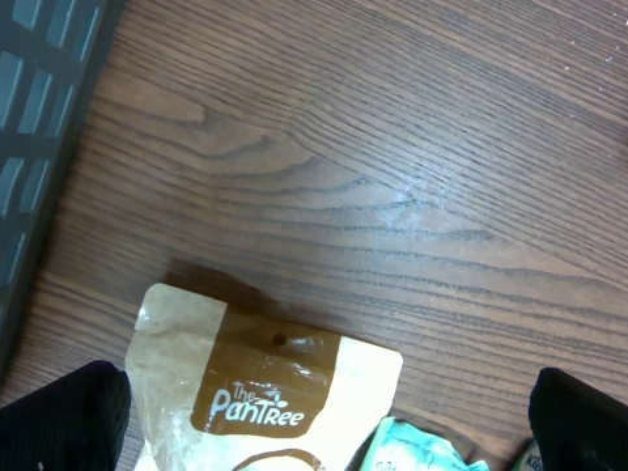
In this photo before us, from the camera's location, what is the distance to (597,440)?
7.2cm

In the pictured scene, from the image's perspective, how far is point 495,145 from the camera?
0.827ft

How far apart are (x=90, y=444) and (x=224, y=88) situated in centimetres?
20.1

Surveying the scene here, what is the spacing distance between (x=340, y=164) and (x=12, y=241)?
16.8cm

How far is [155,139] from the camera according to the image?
0.245 meters

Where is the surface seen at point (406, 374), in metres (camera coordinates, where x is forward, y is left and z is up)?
(0.265, -0.058, -0.087)

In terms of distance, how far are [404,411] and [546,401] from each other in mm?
194

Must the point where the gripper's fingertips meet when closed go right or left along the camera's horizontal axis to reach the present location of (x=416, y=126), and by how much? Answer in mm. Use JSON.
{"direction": "right", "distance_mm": 59}

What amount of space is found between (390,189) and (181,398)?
0.536ft

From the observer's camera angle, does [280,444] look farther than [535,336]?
No

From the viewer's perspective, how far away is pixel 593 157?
10.03 inches

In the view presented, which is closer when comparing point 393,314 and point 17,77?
point 17,77

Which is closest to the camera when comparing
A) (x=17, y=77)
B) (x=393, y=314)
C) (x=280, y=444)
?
(x=17, y=77)

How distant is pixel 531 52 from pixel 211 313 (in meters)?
0.240

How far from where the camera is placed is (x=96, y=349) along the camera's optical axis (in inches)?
10.08

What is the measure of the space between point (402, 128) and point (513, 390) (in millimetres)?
181

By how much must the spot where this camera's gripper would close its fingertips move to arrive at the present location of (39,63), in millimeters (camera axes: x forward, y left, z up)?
(68, 106, 100)

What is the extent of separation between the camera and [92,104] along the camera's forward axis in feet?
0.793

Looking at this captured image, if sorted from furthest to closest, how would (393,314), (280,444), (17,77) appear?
(393,314)
(280,444)
(17,77)

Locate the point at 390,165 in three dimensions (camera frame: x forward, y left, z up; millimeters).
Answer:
(251, -45, 41)

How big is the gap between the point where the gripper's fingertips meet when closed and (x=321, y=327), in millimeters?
166

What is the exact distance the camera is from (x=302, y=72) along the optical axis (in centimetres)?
24.4

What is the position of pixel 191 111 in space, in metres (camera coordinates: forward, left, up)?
(0.244, 0.070, 0.071)

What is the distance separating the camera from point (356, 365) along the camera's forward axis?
0.815 feet

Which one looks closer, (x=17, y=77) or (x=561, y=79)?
(x=17, y=77)

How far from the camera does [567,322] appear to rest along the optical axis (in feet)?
0.869

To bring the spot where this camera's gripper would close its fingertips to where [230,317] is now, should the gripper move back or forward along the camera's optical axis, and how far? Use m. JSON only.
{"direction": "forward", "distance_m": 0.141}
